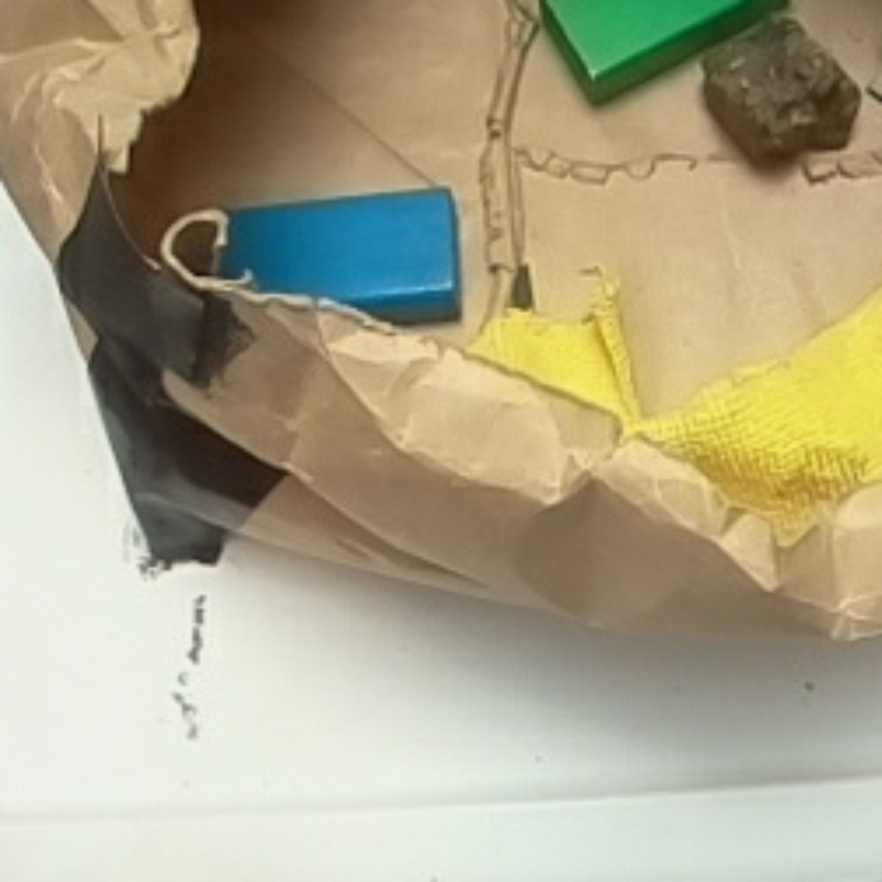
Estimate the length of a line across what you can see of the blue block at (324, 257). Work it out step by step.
Actual span ~ 5.9 cm
Endpoints: (222, 257), (456, 257)
Span in pixels = 456 - 222 = 234 px
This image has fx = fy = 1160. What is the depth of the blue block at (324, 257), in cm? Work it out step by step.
Depth = focal length * actual span / span in pixels = 1160 * 5.9 / 234 = 29.2 cm
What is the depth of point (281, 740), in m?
0.292
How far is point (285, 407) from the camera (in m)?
0.191
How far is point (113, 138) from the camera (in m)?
0.190
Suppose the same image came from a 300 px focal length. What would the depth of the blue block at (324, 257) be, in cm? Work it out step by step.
Depth = focal length * actual span / span in pixels = 300 * 5.9 / 234 = 7.6 cm
